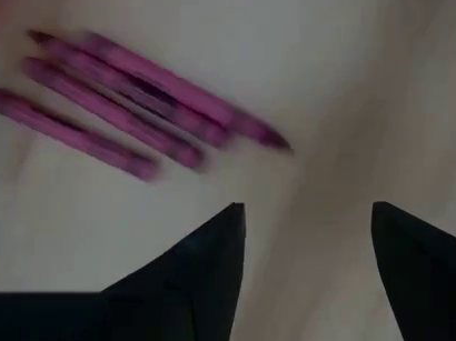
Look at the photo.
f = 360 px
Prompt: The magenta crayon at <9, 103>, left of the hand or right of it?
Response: For the magenta crayon at <9, 103>, it's left.

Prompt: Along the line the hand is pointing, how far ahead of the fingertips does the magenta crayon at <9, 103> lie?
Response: Roughly 52 mm.

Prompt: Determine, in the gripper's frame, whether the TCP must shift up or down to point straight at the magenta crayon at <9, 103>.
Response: You'd move up.

